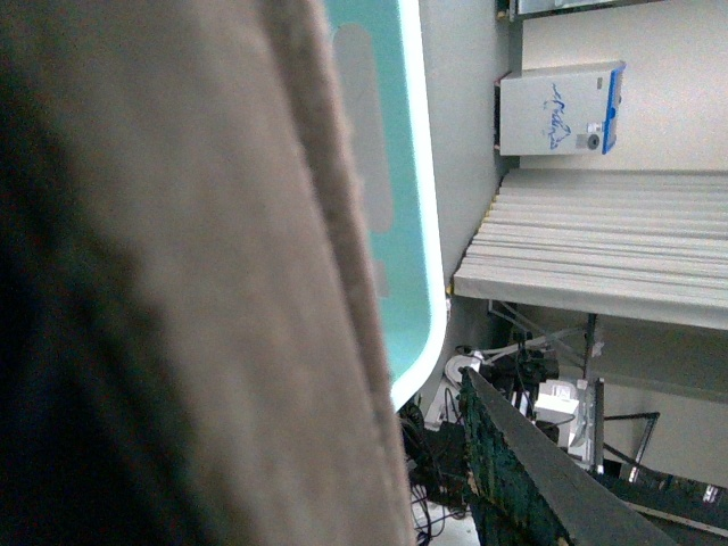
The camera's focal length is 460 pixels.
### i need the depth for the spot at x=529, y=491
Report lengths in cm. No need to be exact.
7 cm from the camera.

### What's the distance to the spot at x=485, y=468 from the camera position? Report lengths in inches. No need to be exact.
About 3 in.

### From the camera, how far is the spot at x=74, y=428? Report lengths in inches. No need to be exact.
Estimated at 2 in.

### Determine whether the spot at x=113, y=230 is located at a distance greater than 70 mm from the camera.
nope

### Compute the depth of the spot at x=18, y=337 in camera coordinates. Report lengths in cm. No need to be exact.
Roughly 5 cm.

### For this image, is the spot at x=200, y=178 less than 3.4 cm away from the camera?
nope

